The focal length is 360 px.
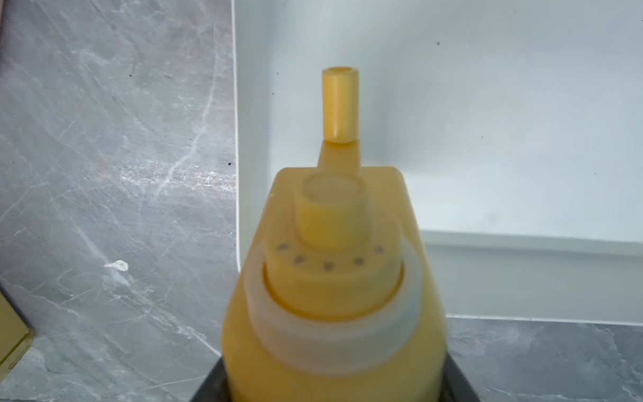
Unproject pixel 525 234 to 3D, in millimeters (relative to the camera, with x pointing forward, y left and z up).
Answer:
(210, -121, -18)

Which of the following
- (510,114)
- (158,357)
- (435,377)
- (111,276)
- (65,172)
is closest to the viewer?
(435,377)

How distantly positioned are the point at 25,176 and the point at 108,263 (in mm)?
62

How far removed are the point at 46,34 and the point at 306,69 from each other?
0.398ft

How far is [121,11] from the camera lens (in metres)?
0.160

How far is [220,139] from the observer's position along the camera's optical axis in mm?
188

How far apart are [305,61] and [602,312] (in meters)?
0.197

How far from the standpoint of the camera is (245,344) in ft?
0.240

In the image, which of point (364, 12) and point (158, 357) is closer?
point (364, 12)

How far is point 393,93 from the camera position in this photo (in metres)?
0.172

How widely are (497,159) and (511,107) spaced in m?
0.027

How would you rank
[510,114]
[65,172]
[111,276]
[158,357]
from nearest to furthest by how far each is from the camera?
[510,114]
[65,172]
[111,276]
[158,357]

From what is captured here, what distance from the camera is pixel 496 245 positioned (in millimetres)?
214

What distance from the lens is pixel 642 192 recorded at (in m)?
0.196

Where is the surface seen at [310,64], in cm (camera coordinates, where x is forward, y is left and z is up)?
(16.7, 0.5, 6.2)

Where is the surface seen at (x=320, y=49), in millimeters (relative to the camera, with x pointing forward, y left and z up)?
(164, 0, 68)

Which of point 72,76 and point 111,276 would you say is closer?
point 72,76

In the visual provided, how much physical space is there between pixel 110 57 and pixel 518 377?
32.4 centimetres

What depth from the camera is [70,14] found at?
161 mm

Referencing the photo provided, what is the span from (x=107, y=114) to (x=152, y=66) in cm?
3.5

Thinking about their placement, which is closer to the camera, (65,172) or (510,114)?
(510,114)

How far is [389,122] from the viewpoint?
0.588ft

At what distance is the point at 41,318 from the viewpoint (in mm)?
246
